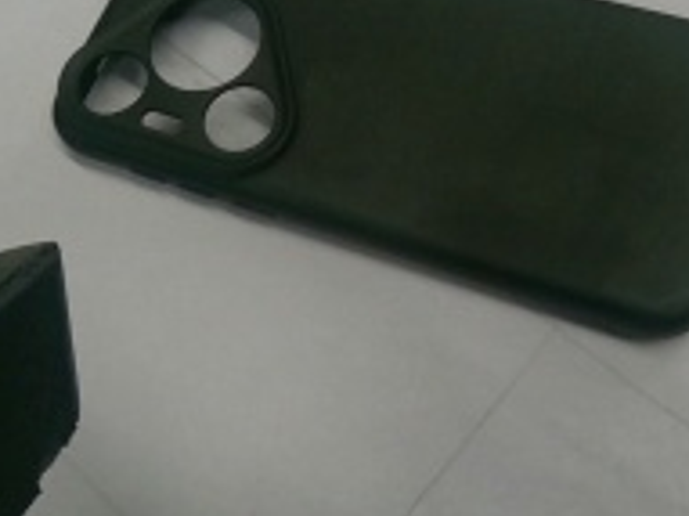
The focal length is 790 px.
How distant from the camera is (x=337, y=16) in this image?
7.77 inches

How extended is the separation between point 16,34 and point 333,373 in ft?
0.441

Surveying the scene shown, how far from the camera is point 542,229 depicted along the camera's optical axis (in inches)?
6.81

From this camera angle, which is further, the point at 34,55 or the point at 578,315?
the point at 34,55

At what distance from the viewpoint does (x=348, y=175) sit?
183mm

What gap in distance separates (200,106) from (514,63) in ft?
0.252

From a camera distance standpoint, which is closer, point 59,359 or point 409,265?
point 59,359

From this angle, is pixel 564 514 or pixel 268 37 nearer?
pixel 564 514

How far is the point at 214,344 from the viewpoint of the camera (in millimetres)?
186

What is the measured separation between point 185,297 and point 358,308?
0.138 ft

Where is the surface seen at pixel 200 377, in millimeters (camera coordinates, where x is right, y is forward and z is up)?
(-33, 184, -27)

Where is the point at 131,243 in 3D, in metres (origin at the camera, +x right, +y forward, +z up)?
(-0.052, 0.198, 0.004)

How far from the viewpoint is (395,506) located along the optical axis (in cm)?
16.8

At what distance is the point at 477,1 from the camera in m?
0.193

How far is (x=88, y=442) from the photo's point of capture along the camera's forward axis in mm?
183

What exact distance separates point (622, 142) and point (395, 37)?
6.1 cm

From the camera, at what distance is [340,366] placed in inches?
7.07
